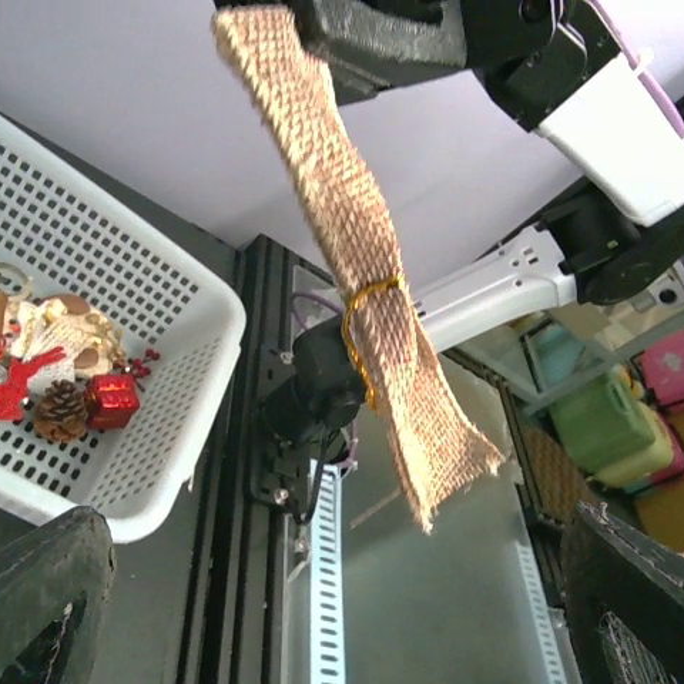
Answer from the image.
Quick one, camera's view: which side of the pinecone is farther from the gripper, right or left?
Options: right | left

left

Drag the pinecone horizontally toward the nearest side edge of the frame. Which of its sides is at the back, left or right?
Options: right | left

right

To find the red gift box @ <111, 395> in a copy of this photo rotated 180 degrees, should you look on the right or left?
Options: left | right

right

